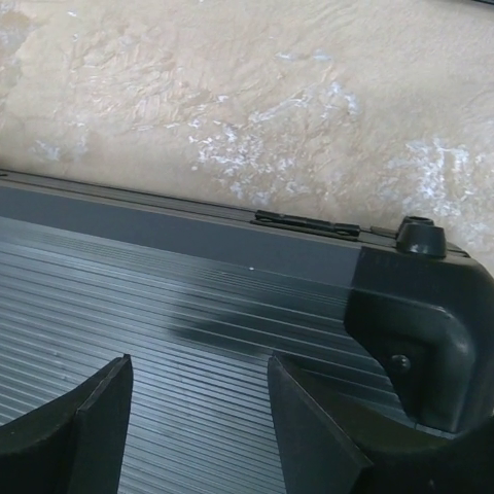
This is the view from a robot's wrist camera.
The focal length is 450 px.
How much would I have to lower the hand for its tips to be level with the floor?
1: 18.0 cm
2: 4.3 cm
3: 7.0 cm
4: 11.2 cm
4: 11.2 cm
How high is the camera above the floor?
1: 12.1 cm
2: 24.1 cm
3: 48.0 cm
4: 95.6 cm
2: 24.1 cm
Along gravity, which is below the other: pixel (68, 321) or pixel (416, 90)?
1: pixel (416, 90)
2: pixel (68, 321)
1: pixel (416, 90)
